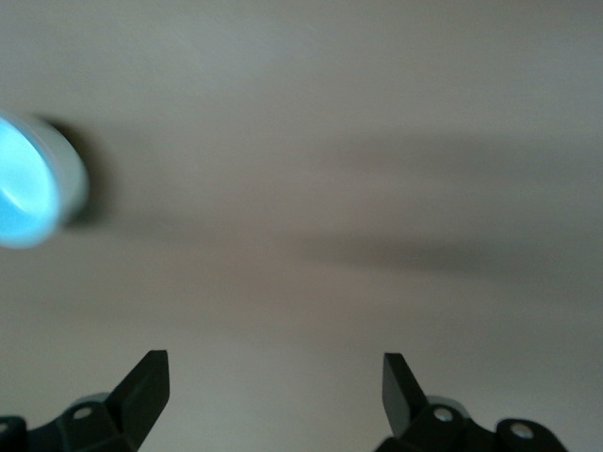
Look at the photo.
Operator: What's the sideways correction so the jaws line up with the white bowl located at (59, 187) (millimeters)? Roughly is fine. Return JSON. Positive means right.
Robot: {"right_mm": -215}
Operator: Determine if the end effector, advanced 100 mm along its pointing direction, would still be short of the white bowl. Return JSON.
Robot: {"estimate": true}
